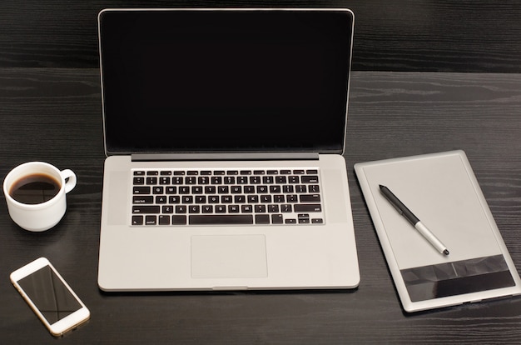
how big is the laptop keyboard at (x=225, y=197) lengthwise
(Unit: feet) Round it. 1 foot
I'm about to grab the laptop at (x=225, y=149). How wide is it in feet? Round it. 1 foot
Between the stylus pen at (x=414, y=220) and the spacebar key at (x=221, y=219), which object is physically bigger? the stylus pen
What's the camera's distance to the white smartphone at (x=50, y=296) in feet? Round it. 5 feet
